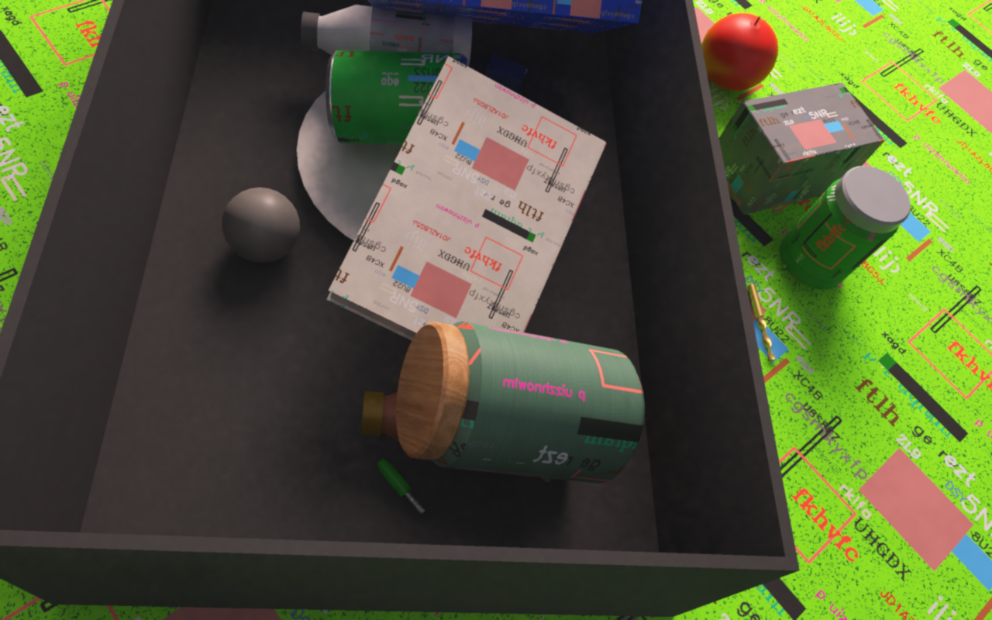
- The box at (x=794, y=146) is less than 44 cm from camera, true? Reply YES or NO.
= NO
- The jar at (x=845, y=227) is less than 30 cm from camera, true? Reply YES or NO.
= NO
- The block at (x=506, y=73) is less than 110 cm from camera, true? Reply YES or NO.
= YES
